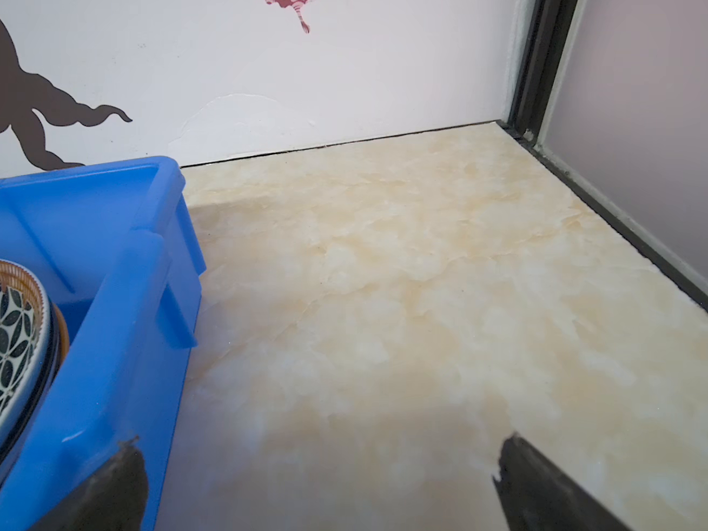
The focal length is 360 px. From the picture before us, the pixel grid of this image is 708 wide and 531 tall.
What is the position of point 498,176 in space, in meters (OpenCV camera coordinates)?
(0.137, -0.081, 0.362)

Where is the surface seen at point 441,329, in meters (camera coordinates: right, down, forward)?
(0.054, 0.037, 0.238)

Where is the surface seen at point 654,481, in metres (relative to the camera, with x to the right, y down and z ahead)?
(0.133, 0.090, 0.179)

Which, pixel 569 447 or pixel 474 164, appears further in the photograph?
pixel 474 164

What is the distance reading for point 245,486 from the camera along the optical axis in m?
0.18

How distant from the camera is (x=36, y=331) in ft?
0.56

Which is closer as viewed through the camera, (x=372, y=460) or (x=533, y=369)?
(x=372, y=460)

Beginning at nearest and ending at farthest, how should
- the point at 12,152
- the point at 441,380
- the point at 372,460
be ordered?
the point at 372,460 < the point at 441,380 < the point at 12,152

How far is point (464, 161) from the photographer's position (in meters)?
0.39

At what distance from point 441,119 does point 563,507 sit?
0.47m

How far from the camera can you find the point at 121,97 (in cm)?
39.9

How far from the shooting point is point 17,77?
0.37 m

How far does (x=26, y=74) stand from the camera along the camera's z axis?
368 mm

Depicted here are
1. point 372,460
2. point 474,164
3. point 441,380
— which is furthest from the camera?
point 474,164

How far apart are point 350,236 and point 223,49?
0.27 meters

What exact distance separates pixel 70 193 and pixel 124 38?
10.32 inches

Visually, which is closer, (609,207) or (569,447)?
(569,447)

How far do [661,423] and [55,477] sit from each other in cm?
25.3

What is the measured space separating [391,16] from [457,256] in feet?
0.94

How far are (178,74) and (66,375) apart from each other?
392 mm

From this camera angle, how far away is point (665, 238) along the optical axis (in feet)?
1.14

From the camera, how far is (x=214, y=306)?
0.26m

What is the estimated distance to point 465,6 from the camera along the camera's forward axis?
1.362 feet
